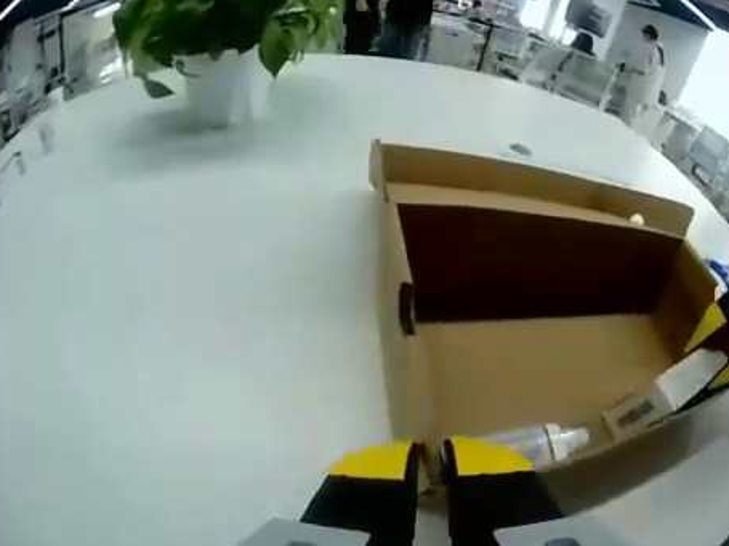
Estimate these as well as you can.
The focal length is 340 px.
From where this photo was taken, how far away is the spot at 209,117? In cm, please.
~45.5 centimeters

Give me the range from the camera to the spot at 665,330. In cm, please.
~23.7 centimeters

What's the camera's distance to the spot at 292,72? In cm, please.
~69.0 centimeters

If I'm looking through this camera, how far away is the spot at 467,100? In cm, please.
~64.3 centimeters

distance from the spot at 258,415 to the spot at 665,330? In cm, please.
~37.3 centimeters

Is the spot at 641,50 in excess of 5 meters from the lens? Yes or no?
no

